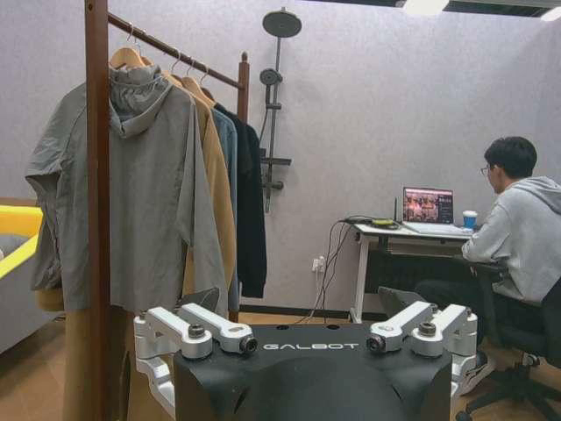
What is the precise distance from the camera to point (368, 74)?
236.5 centimetres

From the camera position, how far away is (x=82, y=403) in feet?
3.46

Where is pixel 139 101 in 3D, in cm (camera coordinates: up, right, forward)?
(29.5, -36.8, 89.4)

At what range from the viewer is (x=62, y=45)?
7.704 feet

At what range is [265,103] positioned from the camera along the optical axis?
94.05 inches

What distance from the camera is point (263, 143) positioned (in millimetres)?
2396

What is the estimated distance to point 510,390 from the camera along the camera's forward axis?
62.89 inches

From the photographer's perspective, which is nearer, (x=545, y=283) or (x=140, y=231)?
(x=140, y=231)

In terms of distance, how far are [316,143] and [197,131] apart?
1607 mm

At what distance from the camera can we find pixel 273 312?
8.411 ft

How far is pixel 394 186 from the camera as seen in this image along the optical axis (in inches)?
96.64

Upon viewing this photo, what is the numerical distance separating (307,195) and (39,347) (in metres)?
1.82

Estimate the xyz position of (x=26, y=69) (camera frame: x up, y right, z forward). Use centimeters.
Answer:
(99.9, -175.3, 236.7)

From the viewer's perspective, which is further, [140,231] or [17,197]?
[17,197]

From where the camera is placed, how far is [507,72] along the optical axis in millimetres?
2360

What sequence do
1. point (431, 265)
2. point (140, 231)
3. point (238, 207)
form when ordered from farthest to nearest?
point (431, 265), point (238, 207), point (140, 231)

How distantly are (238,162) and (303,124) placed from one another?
134.6 centimetres

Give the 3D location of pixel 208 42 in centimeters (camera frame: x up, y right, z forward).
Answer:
(117.2, -49.9, 234.3)

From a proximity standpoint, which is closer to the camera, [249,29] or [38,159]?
[38,159]

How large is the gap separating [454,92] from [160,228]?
89.39 inches

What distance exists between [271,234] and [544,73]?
218.0cm

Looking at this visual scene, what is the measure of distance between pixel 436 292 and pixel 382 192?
97.5 cm

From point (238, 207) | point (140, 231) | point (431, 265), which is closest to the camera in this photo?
point (140, 231)
